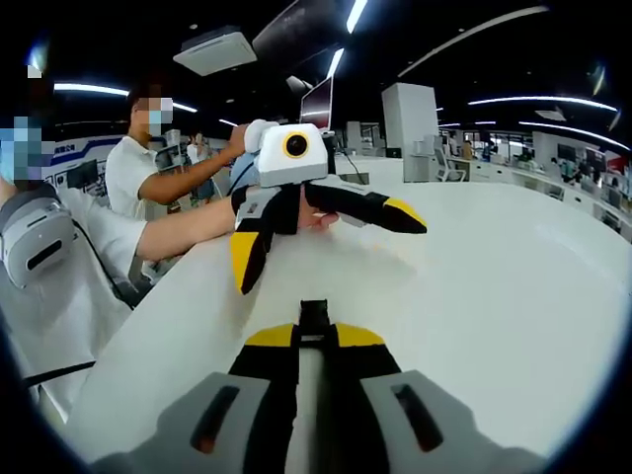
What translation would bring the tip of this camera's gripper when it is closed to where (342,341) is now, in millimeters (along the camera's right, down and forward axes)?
(2, -3, -37)

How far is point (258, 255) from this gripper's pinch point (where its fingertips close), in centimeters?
7.1

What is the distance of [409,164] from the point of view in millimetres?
4218

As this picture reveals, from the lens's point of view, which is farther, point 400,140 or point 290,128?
point 400,140

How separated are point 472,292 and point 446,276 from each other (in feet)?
0.11

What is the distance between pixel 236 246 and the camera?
14.2 cm

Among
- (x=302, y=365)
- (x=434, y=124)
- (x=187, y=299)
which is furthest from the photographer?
(x=434, y=124)

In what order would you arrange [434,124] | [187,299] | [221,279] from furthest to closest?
[434,124]
[221,279]
[187,299]

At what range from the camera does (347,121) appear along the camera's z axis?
5.19m

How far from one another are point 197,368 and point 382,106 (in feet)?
20.31

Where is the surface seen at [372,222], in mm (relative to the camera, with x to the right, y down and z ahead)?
(58, -12, 208)

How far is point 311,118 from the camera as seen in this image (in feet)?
2.62

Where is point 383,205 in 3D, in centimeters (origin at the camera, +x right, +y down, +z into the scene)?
(6.5, -2.7, 19.0)

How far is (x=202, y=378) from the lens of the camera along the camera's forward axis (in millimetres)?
93

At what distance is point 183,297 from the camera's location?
0.578 feet

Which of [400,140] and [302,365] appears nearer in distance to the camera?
[302,365]

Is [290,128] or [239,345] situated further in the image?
[290,128]

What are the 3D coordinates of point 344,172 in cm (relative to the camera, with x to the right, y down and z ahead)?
(28.1, -61.2, 198.2)

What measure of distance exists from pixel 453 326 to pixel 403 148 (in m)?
4.88

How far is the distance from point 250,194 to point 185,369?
177mm

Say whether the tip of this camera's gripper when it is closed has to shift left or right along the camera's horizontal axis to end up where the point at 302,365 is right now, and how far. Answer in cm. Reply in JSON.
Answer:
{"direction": "left", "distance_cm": 1.9}

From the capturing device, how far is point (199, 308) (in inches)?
6.31

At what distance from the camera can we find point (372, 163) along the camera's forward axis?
1904 mm

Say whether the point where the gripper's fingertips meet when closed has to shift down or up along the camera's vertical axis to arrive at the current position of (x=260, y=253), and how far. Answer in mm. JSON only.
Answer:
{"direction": "up", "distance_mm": 41}

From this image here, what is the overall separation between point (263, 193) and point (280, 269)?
83 mm

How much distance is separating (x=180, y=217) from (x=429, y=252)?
38.2cm

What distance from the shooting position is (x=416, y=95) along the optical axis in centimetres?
358.8
